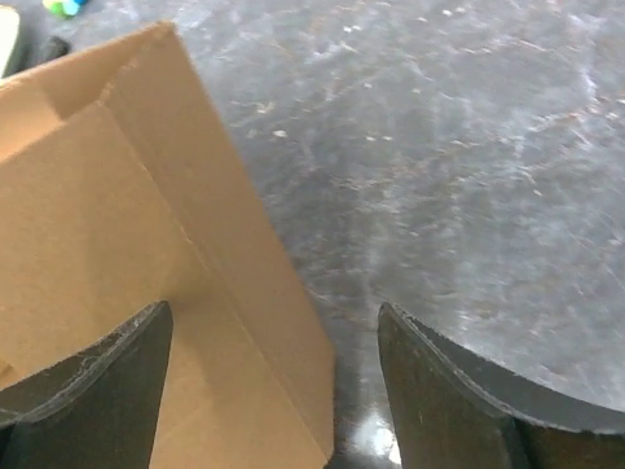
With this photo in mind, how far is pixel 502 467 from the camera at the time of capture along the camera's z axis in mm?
69

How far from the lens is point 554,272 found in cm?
22.7

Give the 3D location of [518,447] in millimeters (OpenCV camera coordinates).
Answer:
(26, 27, 65)

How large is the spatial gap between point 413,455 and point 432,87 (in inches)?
8.23

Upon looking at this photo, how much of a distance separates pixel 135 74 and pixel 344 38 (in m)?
0.200

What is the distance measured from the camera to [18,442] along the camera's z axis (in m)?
0.060

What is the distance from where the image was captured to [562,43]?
0.244 meters

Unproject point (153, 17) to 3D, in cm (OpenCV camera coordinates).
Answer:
(-13.3, -18.2, 41.7)

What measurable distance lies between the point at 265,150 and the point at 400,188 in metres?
0.098

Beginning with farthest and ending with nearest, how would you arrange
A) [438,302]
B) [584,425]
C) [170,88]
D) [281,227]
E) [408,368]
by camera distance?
[281,227] → [438,302] → [170,88] → [408,368] → [584,425]

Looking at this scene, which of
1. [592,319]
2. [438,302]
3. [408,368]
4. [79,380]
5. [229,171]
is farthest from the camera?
[438,302]

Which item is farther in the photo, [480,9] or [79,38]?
[79,38]

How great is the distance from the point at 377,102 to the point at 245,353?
17.3 centimetres

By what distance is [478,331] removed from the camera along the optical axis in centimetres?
23.9

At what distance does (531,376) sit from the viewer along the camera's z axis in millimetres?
224

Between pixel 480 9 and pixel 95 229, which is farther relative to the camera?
pixel 480 9

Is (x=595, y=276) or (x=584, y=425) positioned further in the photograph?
(x=595, y=276)

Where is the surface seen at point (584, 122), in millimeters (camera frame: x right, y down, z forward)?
(121, -50, 233)

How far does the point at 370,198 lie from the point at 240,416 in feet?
0.467

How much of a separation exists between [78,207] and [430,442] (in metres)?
0.103

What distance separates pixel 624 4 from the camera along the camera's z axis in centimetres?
23.3

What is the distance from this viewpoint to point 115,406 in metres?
0.096

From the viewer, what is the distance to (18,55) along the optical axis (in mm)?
505
